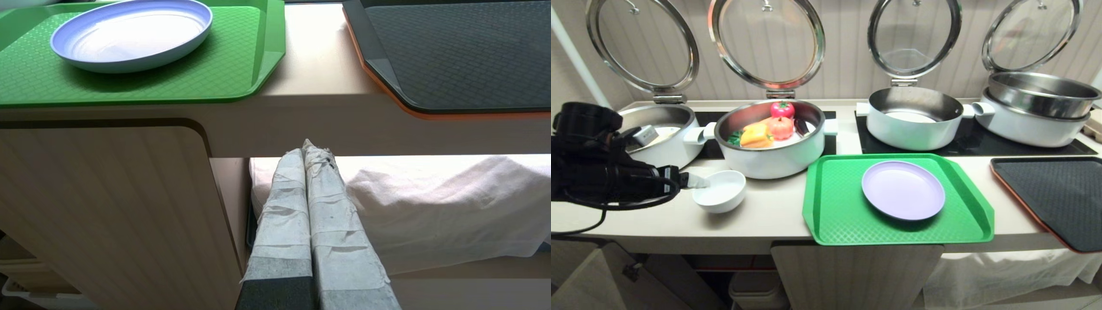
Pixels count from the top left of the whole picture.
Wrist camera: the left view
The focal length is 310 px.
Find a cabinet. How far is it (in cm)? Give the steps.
Pixel: (96, 214)
Edges: (2, 229), (229, 229)
Span in the image = 229 - 2 = 227 px
Physical span ≈ 39.4 cm
Depth = focal length * physical span / span in the image = 310 * 39.4 / 227 = 53.8 cm
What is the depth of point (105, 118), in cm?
35.1
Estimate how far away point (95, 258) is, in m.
0.61
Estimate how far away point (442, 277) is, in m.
0.68
